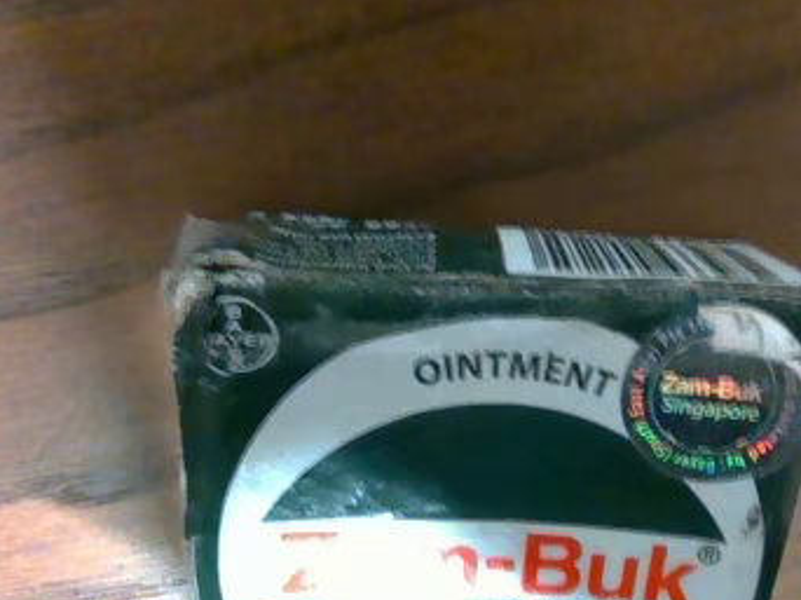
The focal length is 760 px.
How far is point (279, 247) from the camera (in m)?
0.07
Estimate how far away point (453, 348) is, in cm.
7.2
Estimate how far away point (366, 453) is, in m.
0.07
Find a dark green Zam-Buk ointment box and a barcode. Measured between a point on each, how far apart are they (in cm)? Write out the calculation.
Dark green Zam-Buk ointment box: at (500, 521), depth ≈ 7.8 cm
Barcode: at (607, 251), depth ≈ 8.0 cm
Difference in the image plane ≈ 3.0 cm
Depth difference = 8.0 - 7.8 = 0.2 cm
Distance = √(difference in the image plane² + depth difference²) = √(3.0² + 0.2²) = 3.0 cm
